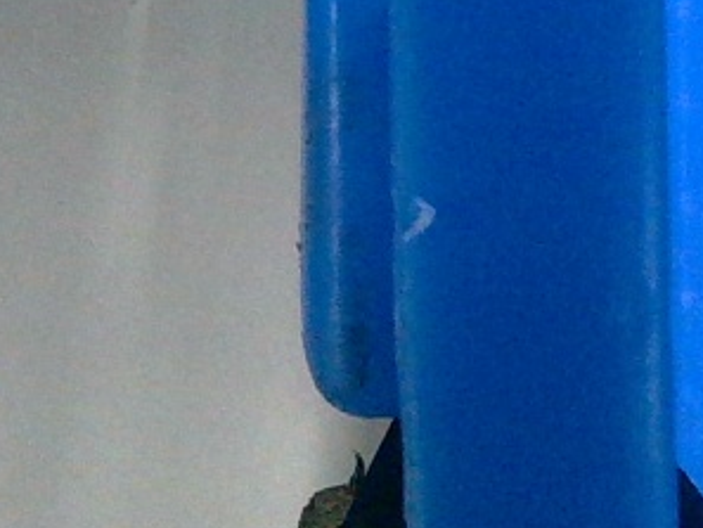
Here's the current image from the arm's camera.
Compute the depth of the point at (420, 507) in camera coordinates.
64 mm

closer one? the point at (621, 481) / the point at (318, 282)
the point at (621, 481)

Where along the depth axis is the point at (474, 29), counting from the camera?
59 mm

Tell me how far into the scene the point at (588, 207) sits, measured from the camera.
59 mm

From the viewpoint of this shot, is the point at (661, 332) under 40 mm away? True or false?
false

If I'm looking through this camera, how far away is the point at (633, 192)?
59 mm

Tell me how far it is between the point at (588, 207) and the point at (318, 282).
34 mm

